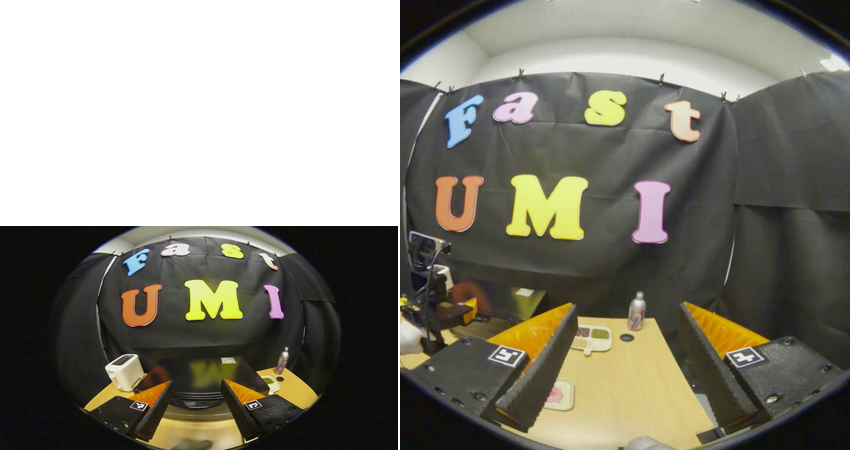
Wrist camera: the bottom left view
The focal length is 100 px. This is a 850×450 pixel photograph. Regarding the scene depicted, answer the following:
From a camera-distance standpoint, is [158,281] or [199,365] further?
[158,281]

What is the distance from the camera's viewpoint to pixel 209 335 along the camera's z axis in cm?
53.5

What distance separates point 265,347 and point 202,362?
1.605 ft

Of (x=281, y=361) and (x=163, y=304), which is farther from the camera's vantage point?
(x=163, y=304)

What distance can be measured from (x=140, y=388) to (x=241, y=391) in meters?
0.20

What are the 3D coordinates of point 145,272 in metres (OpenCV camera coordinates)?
(-0.370, -0.534, 0.456)

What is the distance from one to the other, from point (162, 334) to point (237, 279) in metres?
0.62

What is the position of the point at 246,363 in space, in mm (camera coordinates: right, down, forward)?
(143, 81, 267)

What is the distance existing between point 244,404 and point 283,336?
0.75m

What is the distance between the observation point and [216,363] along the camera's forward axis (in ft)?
0.96

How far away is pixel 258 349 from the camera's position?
1.792 ft

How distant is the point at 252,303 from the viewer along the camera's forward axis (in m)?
0.52

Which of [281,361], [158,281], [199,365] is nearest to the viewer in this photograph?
[199,365]

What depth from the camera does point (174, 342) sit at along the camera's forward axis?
53.5 centimetres

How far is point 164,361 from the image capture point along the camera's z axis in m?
0.33

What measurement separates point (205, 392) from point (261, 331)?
54.7 centimetres

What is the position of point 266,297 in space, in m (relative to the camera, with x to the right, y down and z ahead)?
(0.464, -0.327, 0.495)

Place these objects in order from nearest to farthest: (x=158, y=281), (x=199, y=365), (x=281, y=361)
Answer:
(x=199, y=365)
(x=281, y=361)
(x=158, y=281)

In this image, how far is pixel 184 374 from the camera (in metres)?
0.24

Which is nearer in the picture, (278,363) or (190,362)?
(190,362)

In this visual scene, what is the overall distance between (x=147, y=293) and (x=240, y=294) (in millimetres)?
582

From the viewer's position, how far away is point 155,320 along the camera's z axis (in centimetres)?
52.5

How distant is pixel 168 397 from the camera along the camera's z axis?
0.354ft
